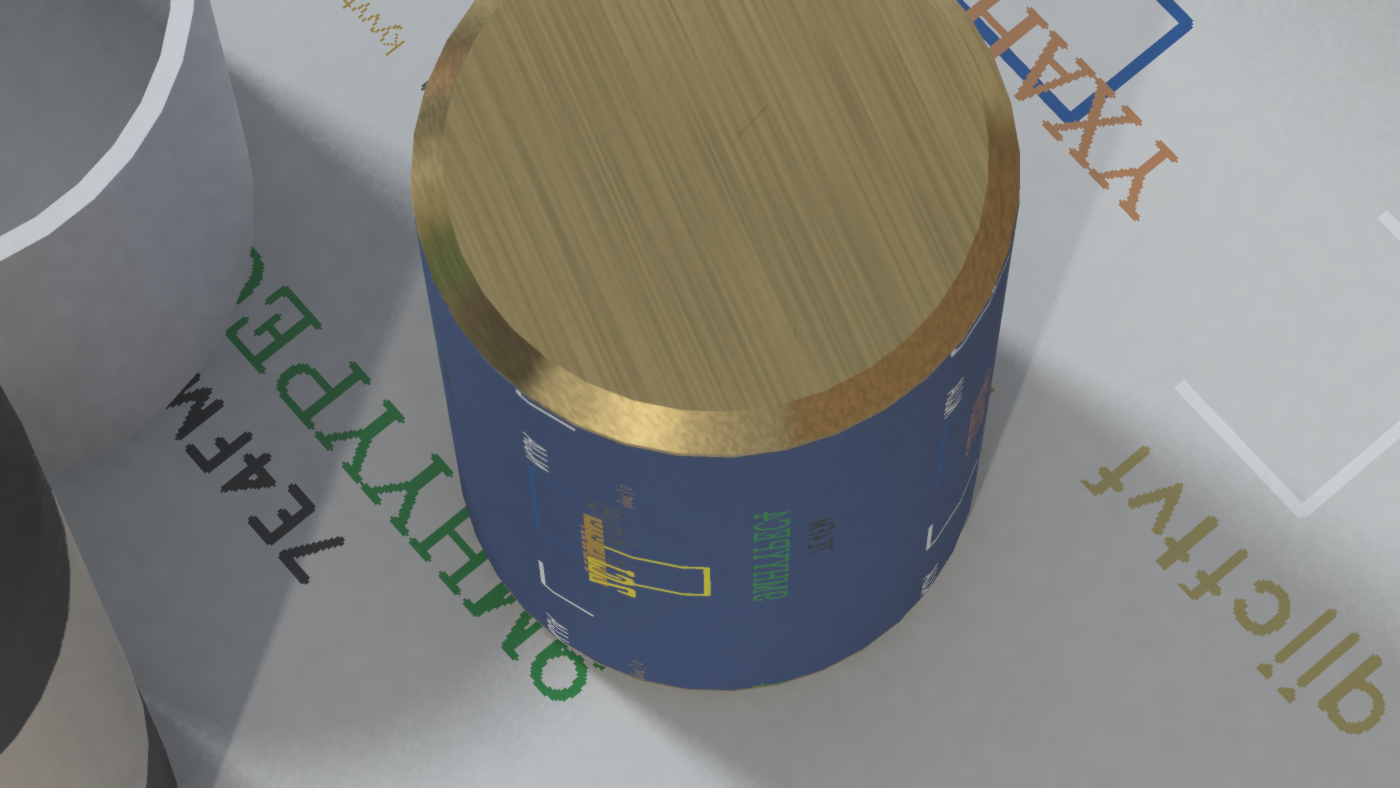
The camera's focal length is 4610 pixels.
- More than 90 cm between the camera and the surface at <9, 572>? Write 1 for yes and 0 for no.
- 0
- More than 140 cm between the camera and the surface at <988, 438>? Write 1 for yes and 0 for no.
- 0
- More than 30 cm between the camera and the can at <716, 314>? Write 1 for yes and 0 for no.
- 1
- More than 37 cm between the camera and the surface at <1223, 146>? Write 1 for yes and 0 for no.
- 1
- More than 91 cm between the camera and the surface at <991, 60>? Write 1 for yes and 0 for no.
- 0
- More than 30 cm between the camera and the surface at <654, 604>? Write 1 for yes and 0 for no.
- 1
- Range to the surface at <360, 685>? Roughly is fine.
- 65 cm
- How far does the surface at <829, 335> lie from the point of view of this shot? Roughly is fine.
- 55 cm
